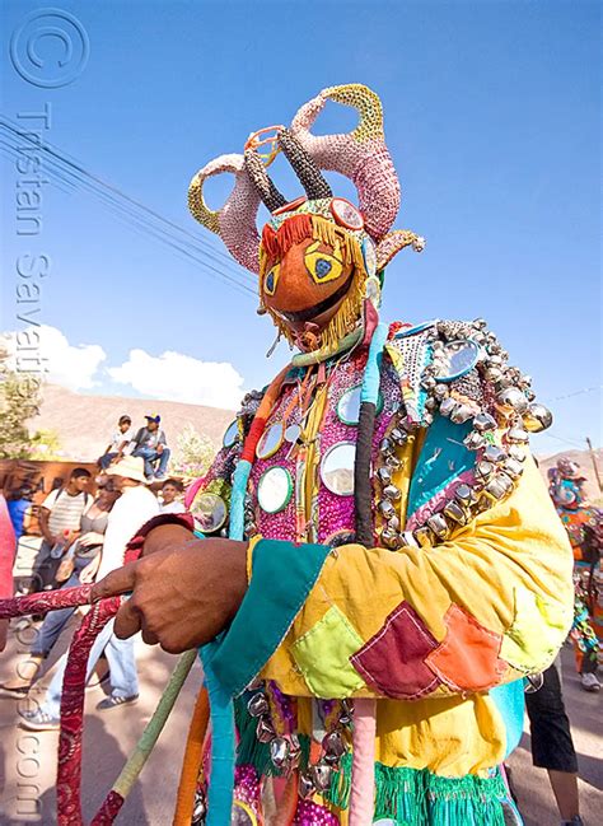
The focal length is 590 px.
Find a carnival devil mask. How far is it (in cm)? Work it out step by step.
Position in the image: (313, 224)
Edge pixels: (303, 349), (326, 89)
Size in the image = √((326 − 303)² + (349 − 89)²) = 261 px
Physical size ≈ 56.3 cm
Distance = focal length × physical size / size in the image = 590 × 56.3 / 261 = 127.3 cm
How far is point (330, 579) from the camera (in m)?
0.769
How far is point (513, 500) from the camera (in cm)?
84.6
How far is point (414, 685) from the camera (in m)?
0.763
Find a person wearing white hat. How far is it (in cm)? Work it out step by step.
Position in the image: (110, 560)
Edge pixels: (54, 728), (140, 458)
Size in the image = √((140 − 54)² + (728 − 458)²) = 283 px
Physical size ≈ 149.7 cm
Distance = focal length × physical size / size in the image = 590 × 149.7 / 283 = 312.1 cm
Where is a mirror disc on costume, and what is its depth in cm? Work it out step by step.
Position in the image: (339, 469)
Edge pixels: (337, 495), (341, 442)
Size in the image = √((341 − 337)² + (495 − 442)²) = 53 px
Physical size ≈ 9.5 cm
Distance = focal length × physical size / size in the image = 590 × 9.5 / 53 = 105.8 cm
